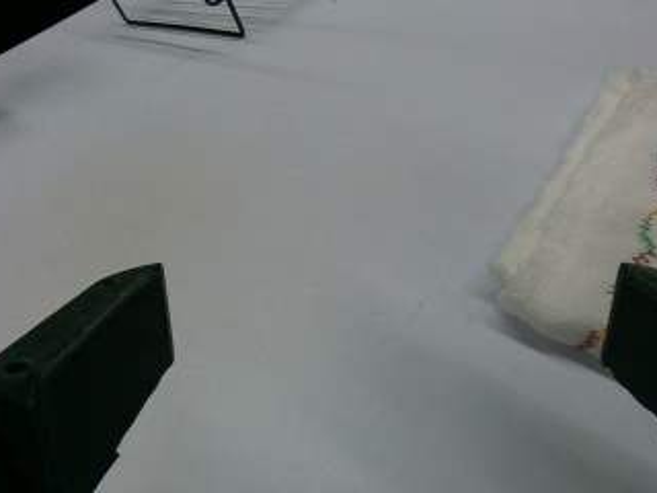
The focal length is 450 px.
Looking through the camera, the spot at (423, 337) is about fifteen centimetres away.
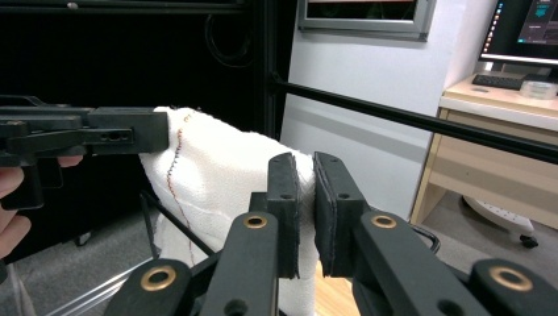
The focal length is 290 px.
Looking through the camera, the cloth near (224, 174) is about fifteen centimetres away.
